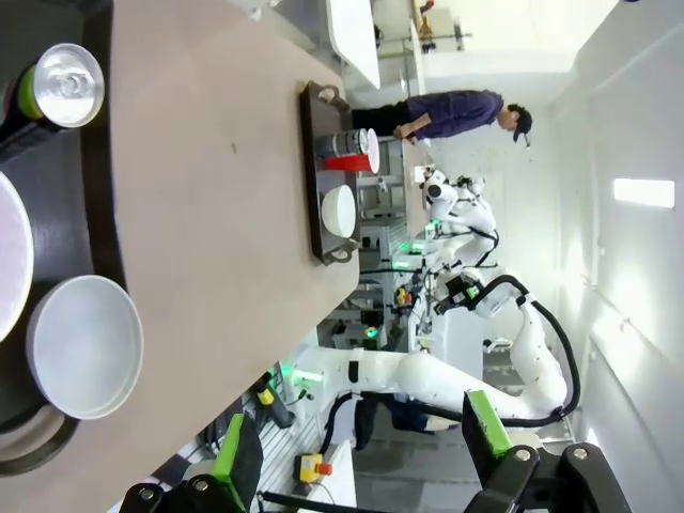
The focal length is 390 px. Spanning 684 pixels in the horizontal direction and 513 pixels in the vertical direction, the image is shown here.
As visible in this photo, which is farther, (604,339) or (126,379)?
(604,339)

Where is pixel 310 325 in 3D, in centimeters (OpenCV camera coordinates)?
(-6.4, 13.0, 79.5)

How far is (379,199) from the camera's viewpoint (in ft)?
11.869

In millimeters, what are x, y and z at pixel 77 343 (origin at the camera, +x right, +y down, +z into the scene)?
(-222, 68, 268)

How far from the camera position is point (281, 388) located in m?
0.957

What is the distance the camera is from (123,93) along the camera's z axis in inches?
12.82

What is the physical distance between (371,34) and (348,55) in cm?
41.4

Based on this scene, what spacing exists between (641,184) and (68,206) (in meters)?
3.306

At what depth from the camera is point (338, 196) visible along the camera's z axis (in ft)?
2.595

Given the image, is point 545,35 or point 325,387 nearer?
point 325,387

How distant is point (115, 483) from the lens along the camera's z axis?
11.66 inches

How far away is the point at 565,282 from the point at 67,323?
16.693 ft

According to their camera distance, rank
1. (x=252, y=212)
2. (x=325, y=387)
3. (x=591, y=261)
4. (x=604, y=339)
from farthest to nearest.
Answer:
(x=591, y=261)
(x=604, y=339)
(x=325, y=387)
(x=252, y=212)

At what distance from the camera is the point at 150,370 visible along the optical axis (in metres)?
0.369

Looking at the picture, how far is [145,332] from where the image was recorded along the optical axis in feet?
1.203

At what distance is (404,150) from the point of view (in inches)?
92.97

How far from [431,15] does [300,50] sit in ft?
13.740

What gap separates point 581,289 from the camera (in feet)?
12.579

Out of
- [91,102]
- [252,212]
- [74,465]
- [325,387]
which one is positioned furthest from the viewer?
[325,387]

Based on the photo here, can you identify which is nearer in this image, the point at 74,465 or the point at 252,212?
the point at 74,465

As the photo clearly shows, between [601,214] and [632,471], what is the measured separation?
242.7 centimetres

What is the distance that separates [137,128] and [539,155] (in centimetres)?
510.7

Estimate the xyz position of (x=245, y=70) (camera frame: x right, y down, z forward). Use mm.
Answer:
(-151, -302, 545)
